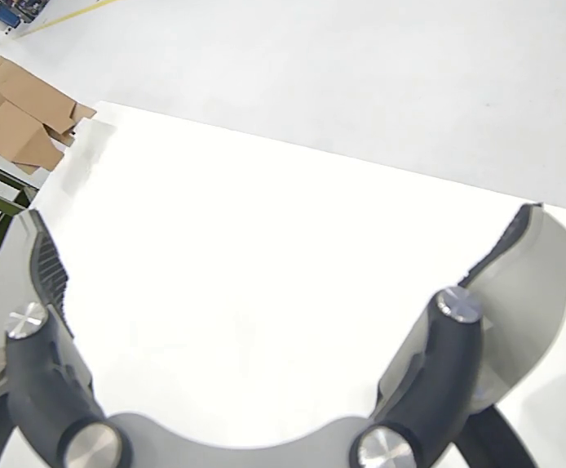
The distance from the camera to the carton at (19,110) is 59 centimeters.
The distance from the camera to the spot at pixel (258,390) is 31 centimeters.
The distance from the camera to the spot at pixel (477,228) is 26 centimeters.
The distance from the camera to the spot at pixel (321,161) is 36 centimeters.
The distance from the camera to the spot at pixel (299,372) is 30 centimeters.
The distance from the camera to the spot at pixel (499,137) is 91 centimeters.
